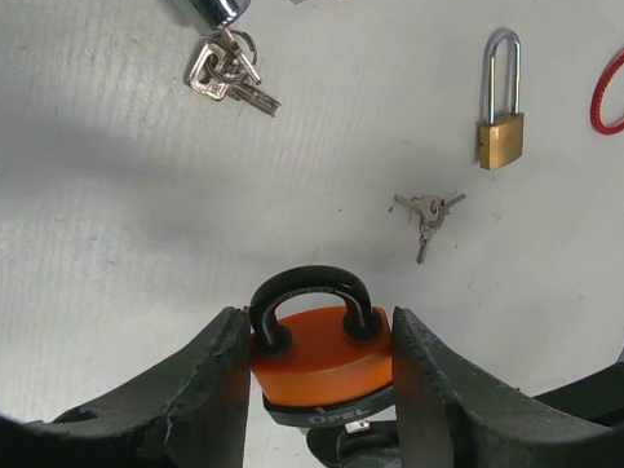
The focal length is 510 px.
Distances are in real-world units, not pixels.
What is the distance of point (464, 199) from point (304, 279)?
204 mm

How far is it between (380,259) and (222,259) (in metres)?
0.098

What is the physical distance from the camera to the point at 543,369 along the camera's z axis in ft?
1.610

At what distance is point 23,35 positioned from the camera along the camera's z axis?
0.152m

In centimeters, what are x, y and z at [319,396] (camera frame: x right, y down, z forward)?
(0.2, 4.6, 14.3)

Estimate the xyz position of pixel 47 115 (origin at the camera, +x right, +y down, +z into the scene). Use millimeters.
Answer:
(-84, -37, 163)

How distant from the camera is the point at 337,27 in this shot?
0.695 feet

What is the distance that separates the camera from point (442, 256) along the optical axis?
31.7cm

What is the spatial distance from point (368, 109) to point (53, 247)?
14.5 centimetres

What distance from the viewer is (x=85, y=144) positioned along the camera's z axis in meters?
0.173

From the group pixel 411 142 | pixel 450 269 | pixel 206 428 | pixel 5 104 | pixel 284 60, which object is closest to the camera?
pixel 206 428

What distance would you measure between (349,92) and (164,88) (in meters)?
0.084

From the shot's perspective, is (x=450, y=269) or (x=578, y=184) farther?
(x=578, y=184)

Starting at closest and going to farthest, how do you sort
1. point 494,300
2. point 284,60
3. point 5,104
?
1. point 5,104
2. point 284,60
3. point 494,300

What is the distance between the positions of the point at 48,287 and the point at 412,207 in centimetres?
18.0

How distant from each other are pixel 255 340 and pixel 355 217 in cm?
13.0

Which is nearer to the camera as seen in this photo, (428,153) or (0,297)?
(0,297)

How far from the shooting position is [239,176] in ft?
0.693

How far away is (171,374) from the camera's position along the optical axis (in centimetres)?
9.1

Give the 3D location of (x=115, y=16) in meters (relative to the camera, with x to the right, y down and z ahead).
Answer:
(-0.062, -0.069, 0.164)

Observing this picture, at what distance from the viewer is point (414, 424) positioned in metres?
0.106

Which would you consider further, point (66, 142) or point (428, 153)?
point (428, 153)

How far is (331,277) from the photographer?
13.1 cm
